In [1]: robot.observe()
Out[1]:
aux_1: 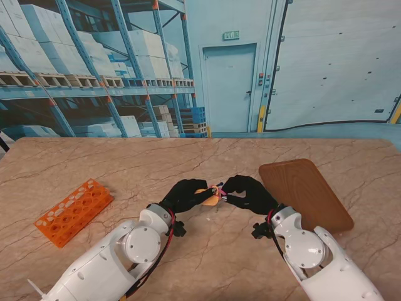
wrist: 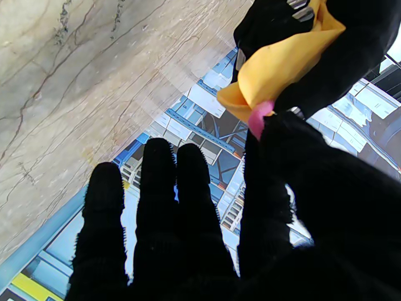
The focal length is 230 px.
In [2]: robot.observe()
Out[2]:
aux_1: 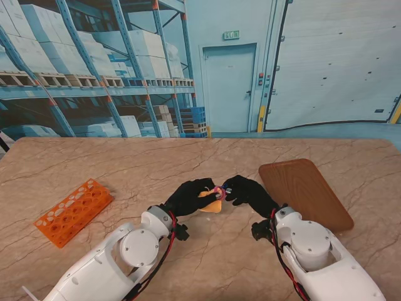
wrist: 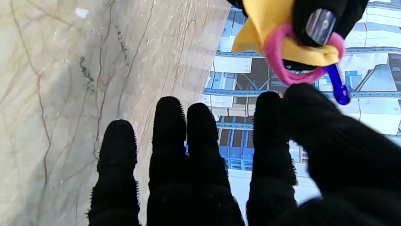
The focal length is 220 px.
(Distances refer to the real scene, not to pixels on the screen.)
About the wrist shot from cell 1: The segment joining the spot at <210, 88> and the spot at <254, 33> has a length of 20.0 in.
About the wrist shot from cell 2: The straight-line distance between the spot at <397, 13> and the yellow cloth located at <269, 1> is 31.3 in.
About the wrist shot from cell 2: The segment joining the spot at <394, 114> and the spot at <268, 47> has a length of 20.3 in.
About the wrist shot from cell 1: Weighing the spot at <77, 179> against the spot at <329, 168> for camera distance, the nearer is the spot at <329, 168>.
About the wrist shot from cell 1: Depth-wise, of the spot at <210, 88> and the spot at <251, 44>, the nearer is the spot at <251, 44>.
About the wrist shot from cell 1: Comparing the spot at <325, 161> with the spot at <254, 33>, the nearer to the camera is the spot at <325, 161>.
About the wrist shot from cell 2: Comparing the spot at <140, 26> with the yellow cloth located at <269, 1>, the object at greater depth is the spot at <140, 26>.
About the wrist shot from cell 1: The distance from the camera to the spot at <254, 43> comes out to 6.7 in.
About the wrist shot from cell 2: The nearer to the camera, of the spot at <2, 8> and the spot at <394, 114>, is the spot at <2, 8>.
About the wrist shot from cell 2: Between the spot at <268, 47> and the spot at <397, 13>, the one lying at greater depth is the spot at <397, 13>.
